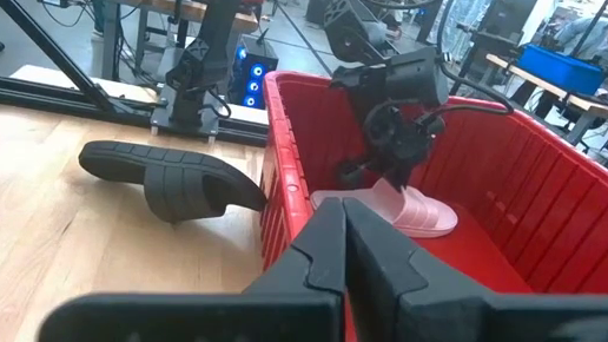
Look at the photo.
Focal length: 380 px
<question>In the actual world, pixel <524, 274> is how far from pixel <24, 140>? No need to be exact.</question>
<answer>About 81 cm apart.</answer>
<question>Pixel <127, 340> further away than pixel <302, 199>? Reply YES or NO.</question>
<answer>NO</answer>
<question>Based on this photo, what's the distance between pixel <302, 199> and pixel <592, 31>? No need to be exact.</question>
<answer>The distance is about 483 cm.</answer>
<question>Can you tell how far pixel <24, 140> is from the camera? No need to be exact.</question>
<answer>About 59 cm from the camera.</answer>
